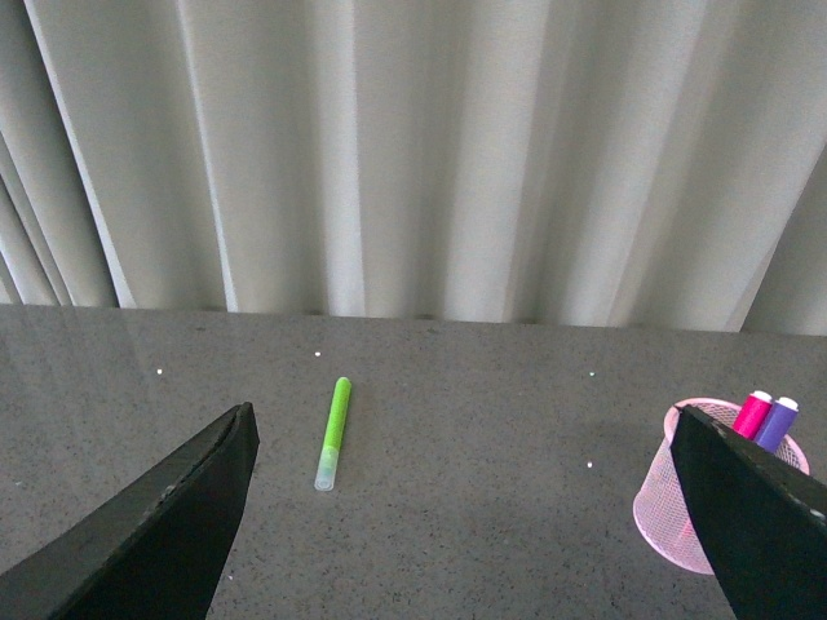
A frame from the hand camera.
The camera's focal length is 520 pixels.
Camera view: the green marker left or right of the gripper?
left
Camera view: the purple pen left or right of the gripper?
right
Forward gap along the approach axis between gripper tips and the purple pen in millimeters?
175 millimeters
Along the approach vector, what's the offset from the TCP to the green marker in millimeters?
234 millimeters
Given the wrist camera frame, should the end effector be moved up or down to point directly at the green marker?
down
